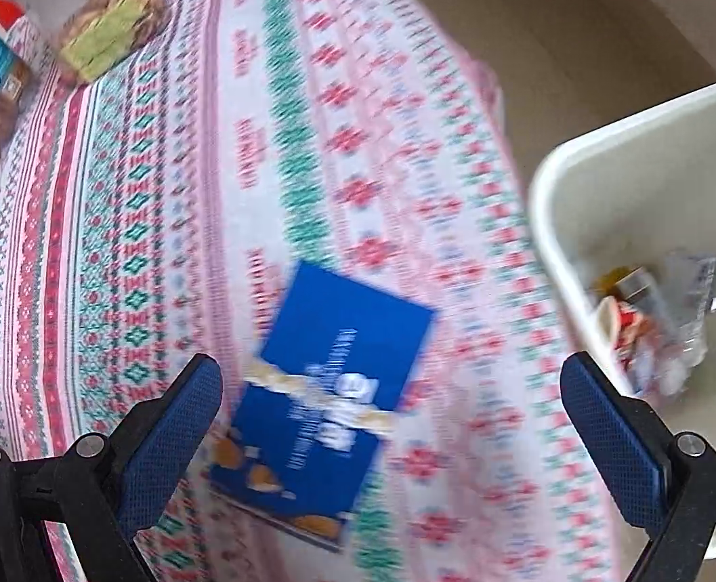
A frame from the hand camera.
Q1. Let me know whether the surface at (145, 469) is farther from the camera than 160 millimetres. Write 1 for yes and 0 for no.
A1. 0

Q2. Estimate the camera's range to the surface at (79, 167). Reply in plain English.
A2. The depth at the surface at (79, 167) is 210 millimetres.

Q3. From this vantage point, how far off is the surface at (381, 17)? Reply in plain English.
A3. The surface at (381, 17) is at a depth of 205 millimetres.

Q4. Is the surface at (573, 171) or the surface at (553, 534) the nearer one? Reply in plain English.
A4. Of the surface at (573, 171) and the surface at (553, 534), the one in front from the camera's view is the surface at (553, 534).

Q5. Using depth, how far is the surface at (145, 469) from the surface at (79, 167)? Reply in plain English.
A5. A string stretched from the surface at (145, 469) to the surface at (79, 167) would measure 220 millimetres.

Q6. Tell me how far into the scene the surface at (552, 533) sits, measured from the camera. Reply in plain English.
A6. In camera coordinates, the surface at (552, 533) has a depth of 130 millimetres.

